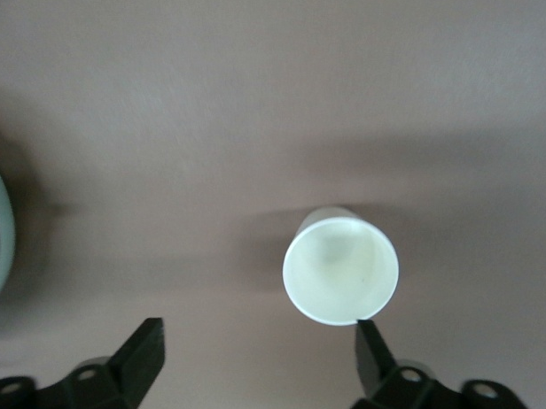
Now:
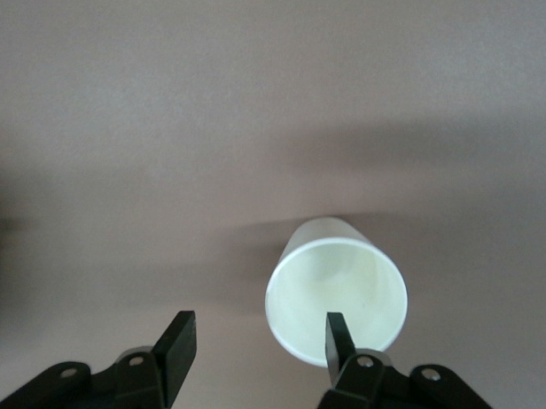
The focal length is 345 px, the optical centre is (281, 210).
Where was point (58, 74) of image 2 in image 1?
[107, 82]
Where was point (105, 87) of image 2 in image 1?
[146, 93]
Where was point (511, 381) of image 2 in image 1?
[492, 353]
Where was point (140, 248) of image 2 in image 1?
[171, 231]
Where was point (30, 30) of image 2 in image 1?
[87, 46]
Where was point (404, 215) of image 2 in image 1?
[399, 206]
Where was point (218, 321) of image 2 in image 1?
[236, 297]
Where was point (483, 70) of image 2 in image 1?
[467, 83]
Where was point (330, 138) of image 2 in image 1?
[336, 139]
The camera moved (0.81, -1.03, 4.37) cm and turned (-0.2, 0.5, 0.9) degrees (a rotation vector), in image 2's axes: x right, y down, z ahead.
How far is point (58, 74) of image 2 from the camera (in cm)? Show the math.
In image 1: (107, 82)
Lens distortion: small
Corrected for the turn = (107, 82) rotated by (0.2, -0.5, -0.9) degrees = (101, 83)
Parallax in x = 101 - 58 = 43 px
Pixels from centre = 101 - 281 = -180 px
Depth = (focal length × move right - pixels from centre × move ahead) / parallax = (345 × 0.81 - (-180) × 4.37) / 43 = (279.45 - (-786.6)) / 43 = 1066.05 / 43 = 24.8 cm
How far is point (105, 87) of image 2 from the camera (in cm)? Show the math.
In image 1: (146, 93)
Lens distortion: small
Corrected for the turn = (146, 93) rotated by (0.2, -0.5, -0.9) degrees = (141, 93)
Parallax in x = 141 - 105 = 36 px
Pixels from centre = 141 - 281 = -140 px
Depth = (focal length × move right - pixels from centre × move ahead) / parallax = (345 × 0.81 - (-140) × 4.37) / 36 = (279.45 - (-611.8)) / 36 = 891.25 / 36 = 24.8 cm
